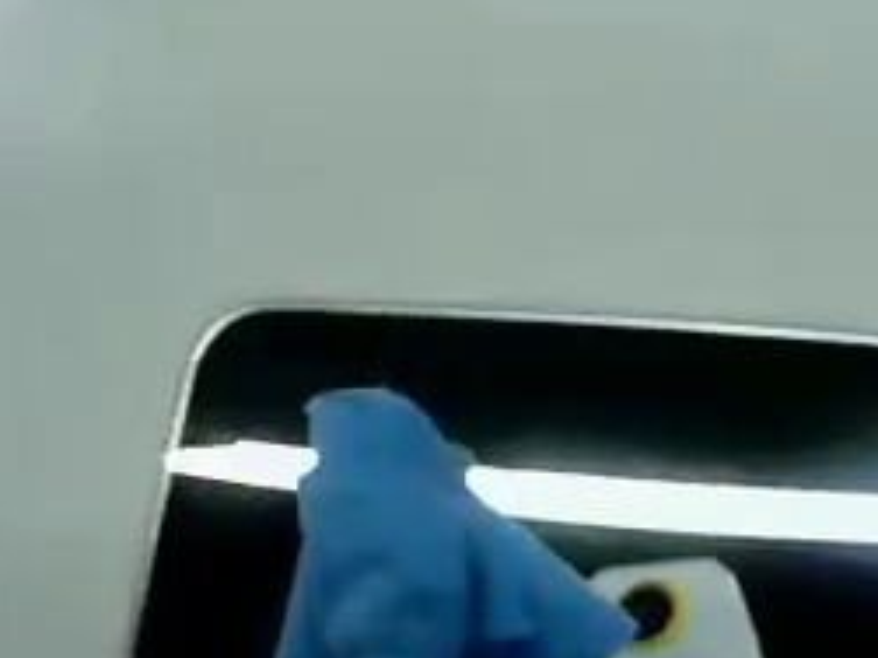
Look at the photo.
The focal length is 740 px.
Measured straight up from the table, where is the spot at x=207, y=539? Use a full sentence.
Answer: The spot at x=207, y=539 is 0 in above the table.
